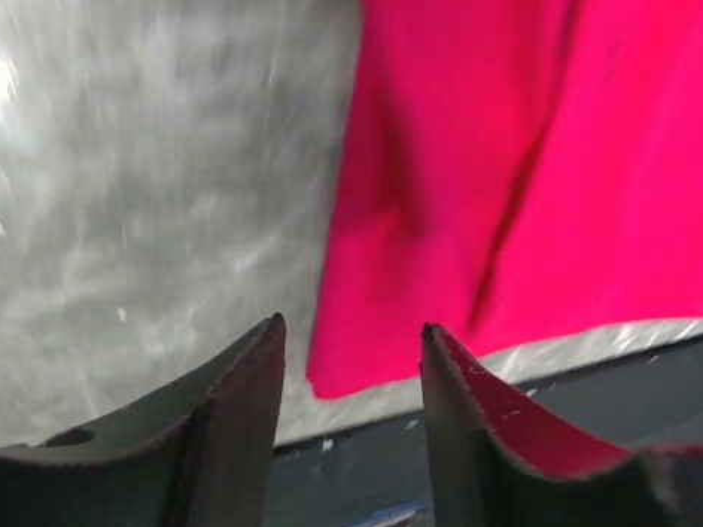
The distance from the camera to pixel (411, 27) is 16.1 cm.
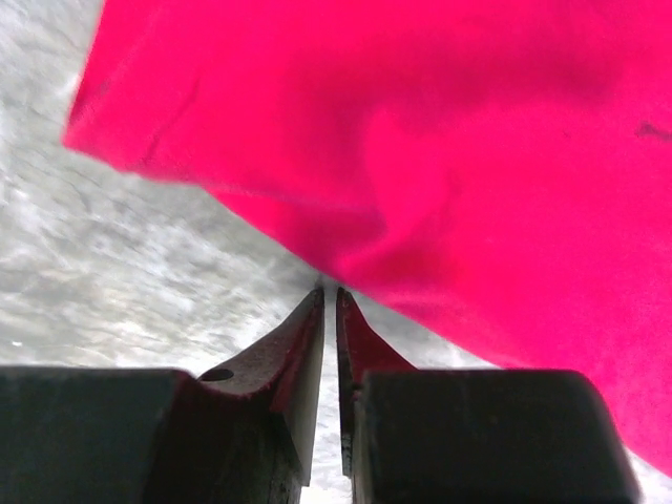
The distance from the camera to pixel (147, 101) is 10.7 cm.
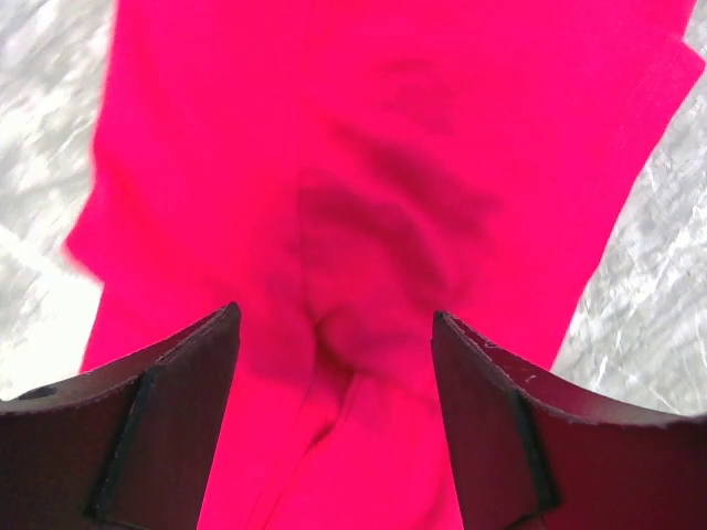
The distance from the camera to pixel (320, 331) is 19.4 cm.
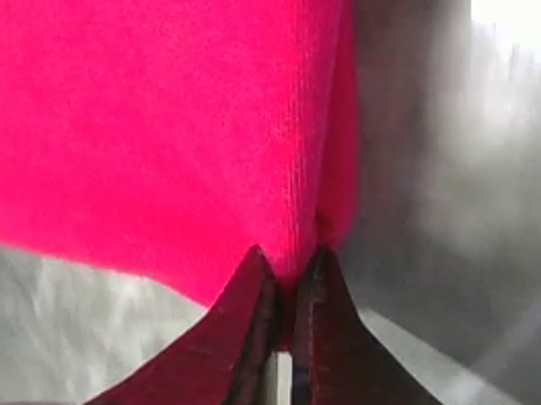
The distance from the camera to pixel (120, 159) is 17.3 cm.
